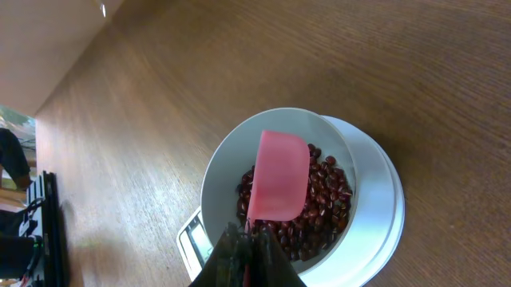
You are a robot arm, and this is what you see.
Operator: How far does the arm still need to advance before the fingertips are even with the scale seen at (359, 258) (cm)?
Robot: 5.7 cm.
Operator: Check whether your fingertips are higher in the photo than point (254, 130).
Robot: No.
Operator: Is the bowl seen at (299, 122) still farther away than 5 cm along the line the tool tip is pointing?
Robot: Yes.
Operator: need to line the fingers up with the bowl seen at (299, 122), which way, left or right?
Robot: Right.
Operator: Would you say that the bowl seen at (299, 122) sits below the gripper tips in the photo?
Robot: No.
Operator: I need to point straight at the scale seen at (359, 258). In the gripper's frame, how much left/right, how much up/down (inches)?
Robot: 2.9 in to the right, 2.9 in down.
